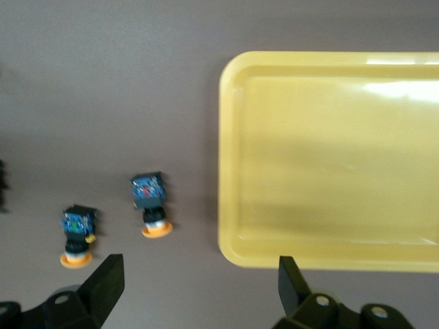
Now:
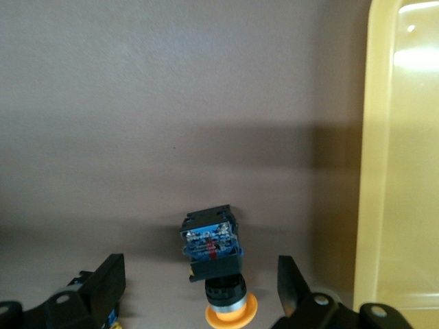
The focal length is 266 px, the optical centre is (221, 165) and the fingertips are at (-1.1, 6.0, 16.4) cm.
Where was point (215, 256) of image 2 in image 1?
[147, 196]
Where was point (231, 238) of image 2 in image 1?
[156, 187]
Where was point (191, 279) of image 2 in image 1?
[134, 208]
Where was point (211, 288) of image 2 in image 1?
[145, 213]
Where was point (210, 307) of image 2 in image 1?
[145, 225]
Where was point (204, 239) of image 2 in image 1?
[142, 186]
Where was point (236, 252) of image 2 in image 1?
[159, 195]
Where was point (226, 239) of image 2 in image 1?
[153, 187]
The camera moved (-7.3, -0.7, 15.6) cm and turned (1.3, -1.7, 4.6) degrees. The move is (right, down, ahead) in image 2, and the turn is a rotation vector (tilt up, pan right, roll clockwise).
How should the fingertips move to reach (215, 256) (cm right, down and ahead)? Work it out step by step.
In image 1: (147, 196)
Lens distortion: small
Corrected for the turn = (147, 196) rotated by (-1.3, 1.7, -4.6) degrees = (158, 207)
Disparity in x = 158 - 215 = -57 px
Pixels from centre = 158 - 221 = -63 px
Depth = (focal length * move right - pixels from centre * move ahead) / disparity = (266 * (-7.3) - (-63) * 15.6) / (-57) = (-1941.8 - (-982.8)) / (-57) = -959 / (-57) = 16.8 cm
Right of the camera = (x - centre x) * depth / focal length = (215 - 221) * 16.8 / 266 = -0.4 cm
Down from the camera = (y - centre y) * depth / focal length = (256 - 165) * 16.8 / 266 = 5.7 cm
From the fingertips = (right, down, depth) - fingertips = (-0.4, 5.7, 16.8) - (-1.1, 6.0, 16.4) = (0.7, -0.3, 0.4) cm
If I closed now, would that point be between the fingertips? yes
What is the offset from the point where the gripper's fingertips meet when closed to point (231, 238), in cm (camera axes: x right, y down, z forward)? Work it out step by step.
In image 1: (156, 187)
Lens distortion: small
Corrected for the turn = (156, 187) rotated by (-1.3, 1.7, -4.6) degrees = (166, 198)
Disparity in x = 166 - 231 = -65 px
Pixels from centre = 166 - 221 = -55 px
Depth = (focal length * move right - pixels from centre * move ahead) / disparity = (266 * (-7.3) - (-55) * 15.6) / (-65) = (-1941.8 - (-858)) / (-65) = -1083.8 / (-65) = 16.7 cm
Right of the camera = (x - centre x) * depth / focal length = (231 - 221) * 16.7 / 266 = 0.6 cm
Down from the camera = (y - centre y) * depth / focal length = (238 - 165) * 16.7 / 266 = 4.6 cm
From the fingertips = (right, down, depth) - fingertips = (0.6, 4.6, 16.7) - (-1.1, 6.0, 16.4) = (1.7, -1.4, 0.3) cm
If I closed now, would that point be between the fingertips? maybe
